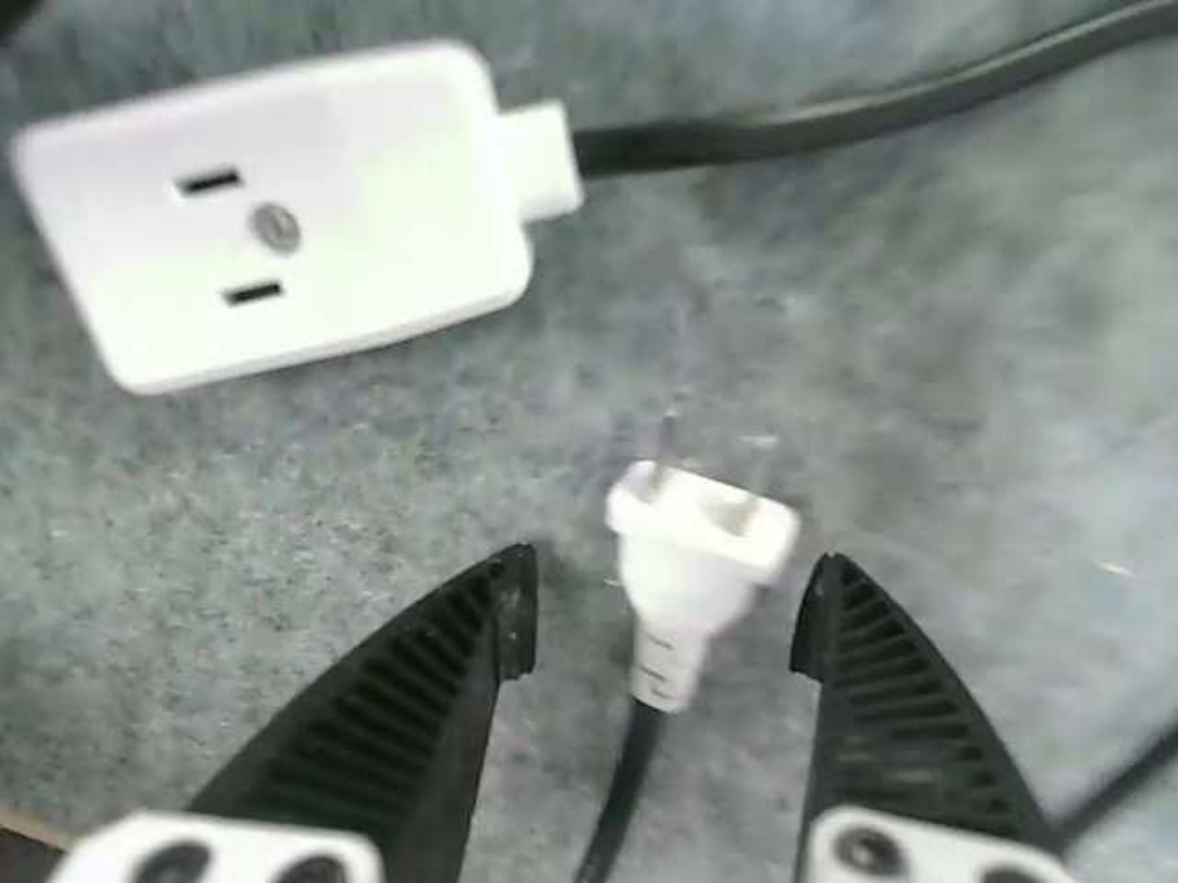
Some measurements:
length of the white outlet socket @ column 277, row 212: 5.5 centimetres
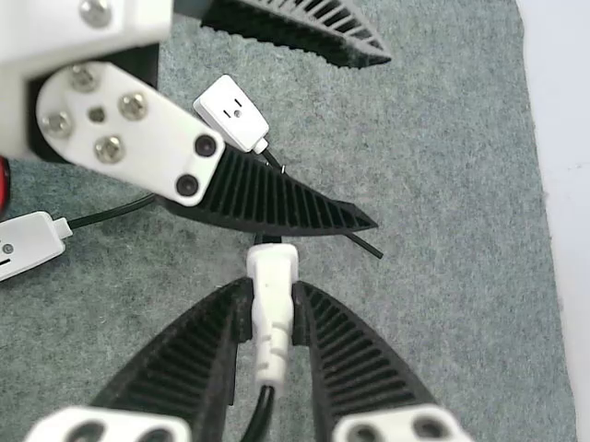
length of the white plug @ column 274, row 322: 4.3 centimetres
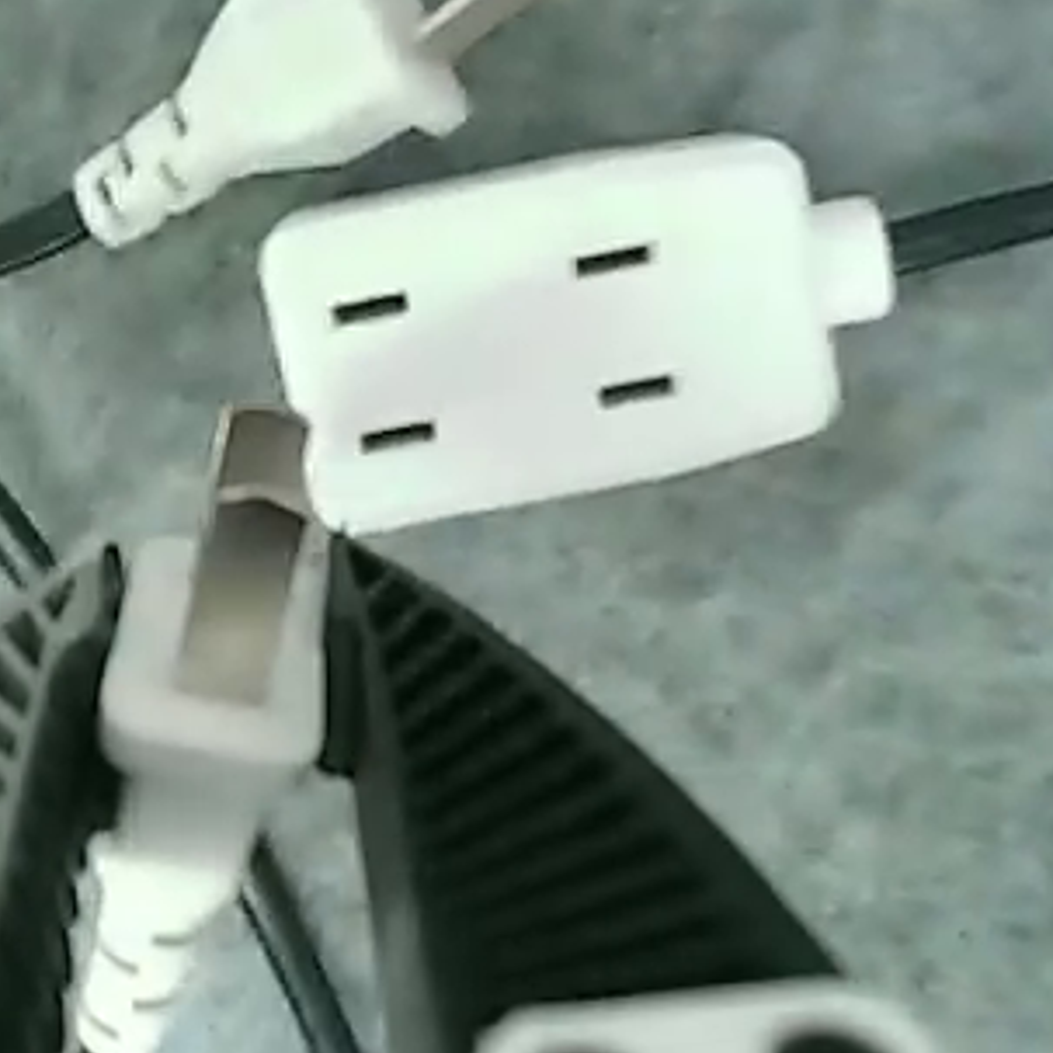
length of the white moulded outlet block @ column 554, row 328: 5.8 centimetres
